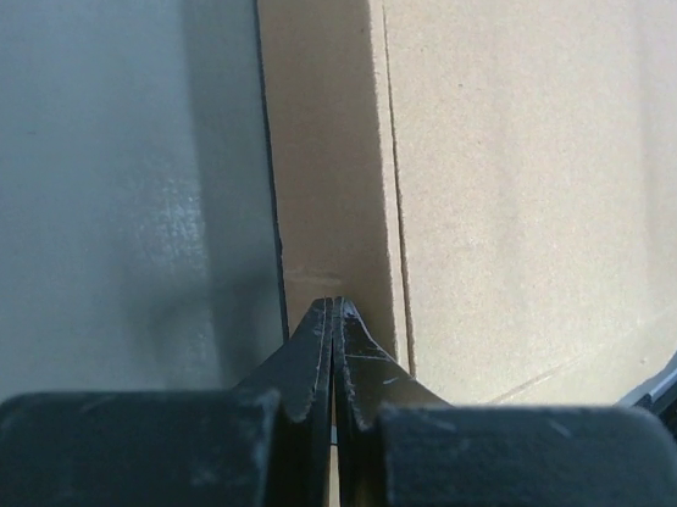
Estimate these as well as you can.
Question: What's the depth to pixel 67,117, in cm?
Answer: 13.8 cm

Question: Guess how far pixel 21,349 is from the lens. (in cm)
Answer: 13.4 cm

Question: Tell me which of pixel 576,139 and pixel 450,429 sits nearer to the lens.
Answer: pixel 450,429

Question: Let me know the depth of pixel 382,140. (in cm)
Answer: 13.3 cm

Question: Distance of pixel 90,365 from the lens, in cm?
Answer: 14.6 cm

